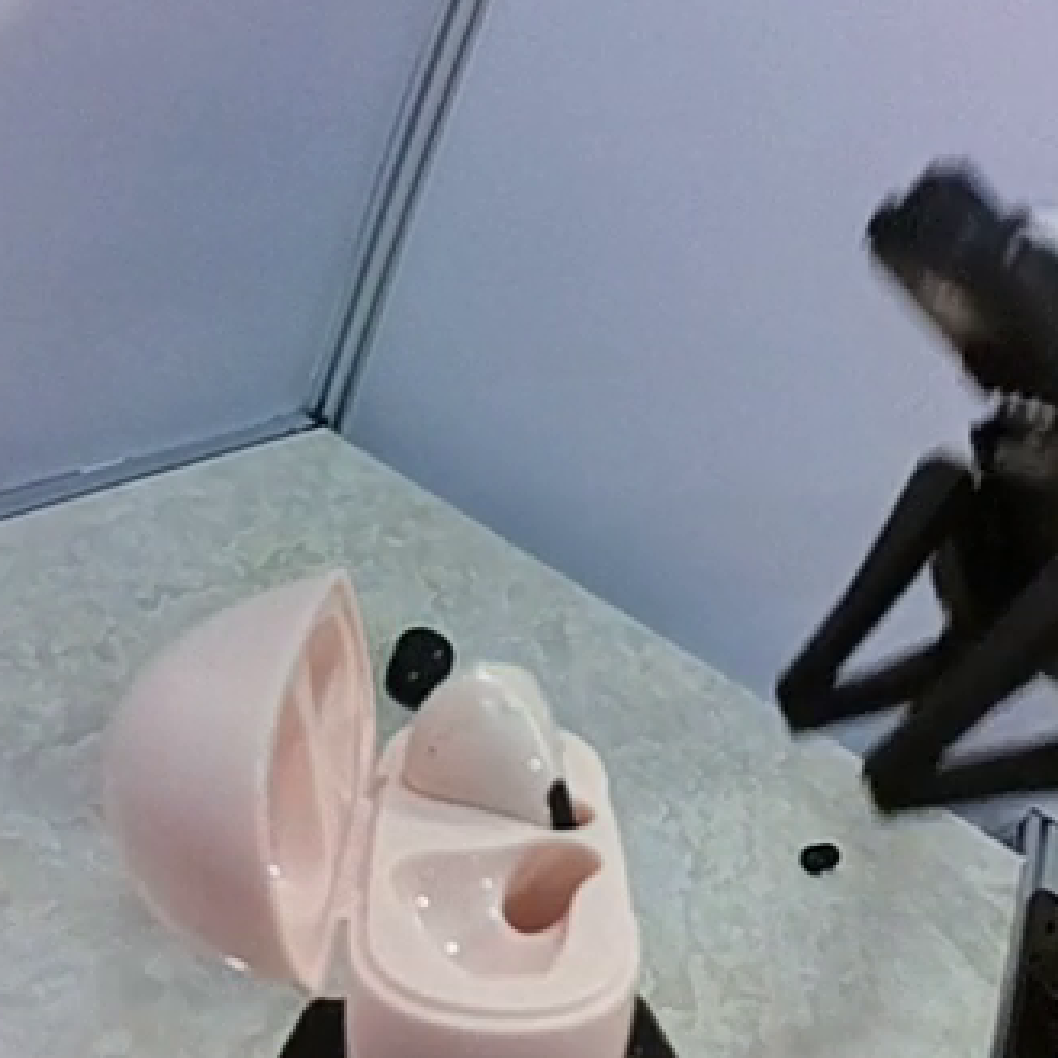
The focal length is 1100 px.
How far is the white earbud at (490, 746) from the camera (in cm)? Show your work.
Real size ~ 1.2 cm
Opposite edges: (490, 664), (490, 808)
Apparent size = 808 - 664 = 144 px
Depth = focal length * real size / apparent size = 1100 * 1.2 / 144 = 9.2 cm
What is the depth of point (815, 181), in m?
0.788
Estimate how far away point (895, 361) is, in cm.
78.7
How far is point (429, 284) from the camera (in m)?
0.980
